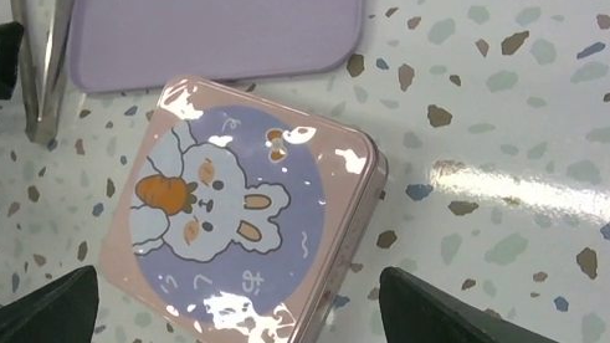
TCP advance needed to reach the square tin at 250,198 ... 6.1 inches
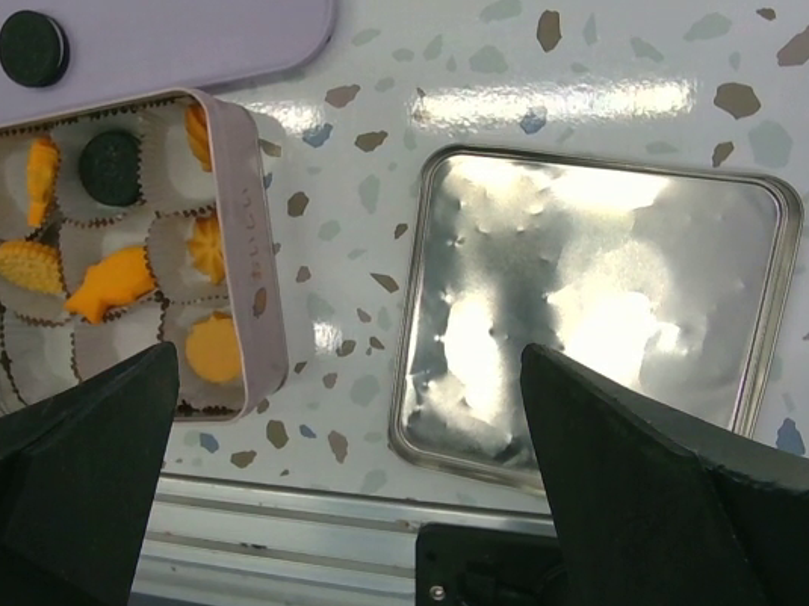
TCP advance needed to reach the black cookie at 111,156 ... 8.3 inches
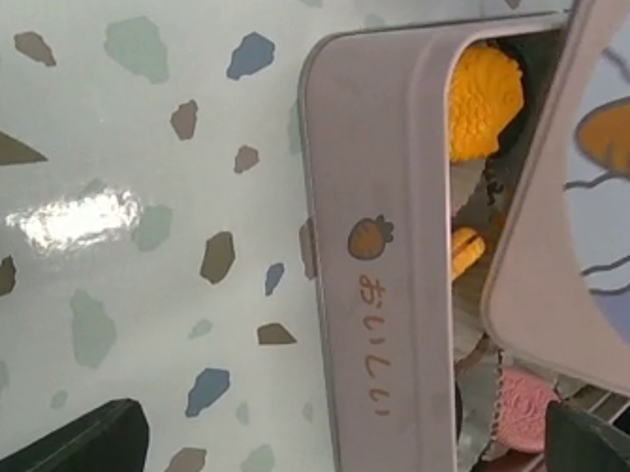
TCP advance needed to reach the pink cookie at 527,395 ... 4.1 inches
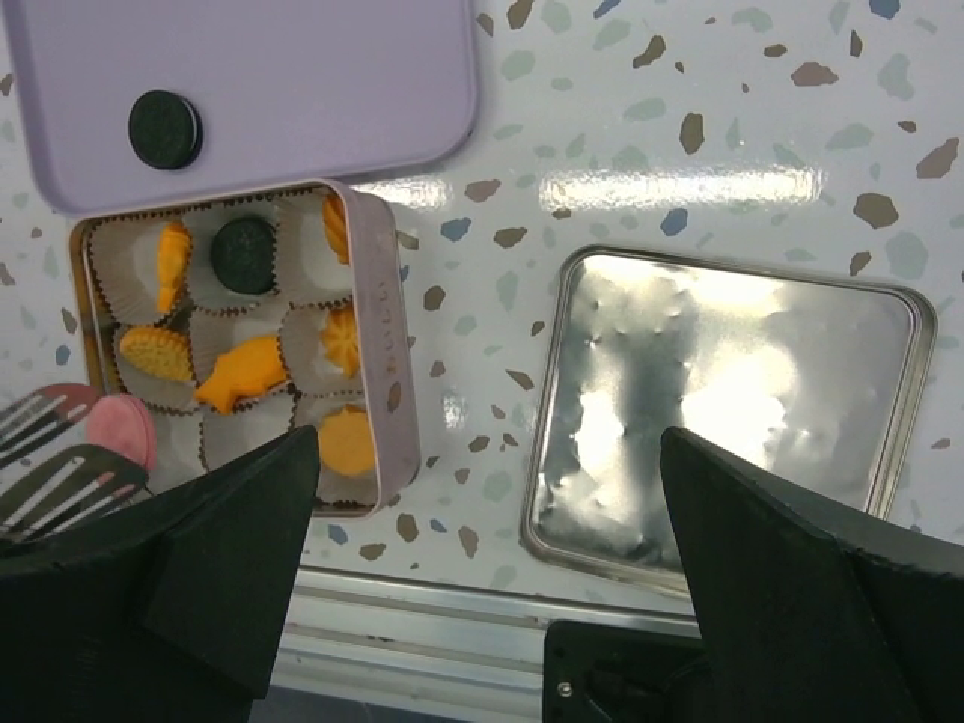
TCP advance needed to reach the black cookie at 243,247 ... 7.9 inches
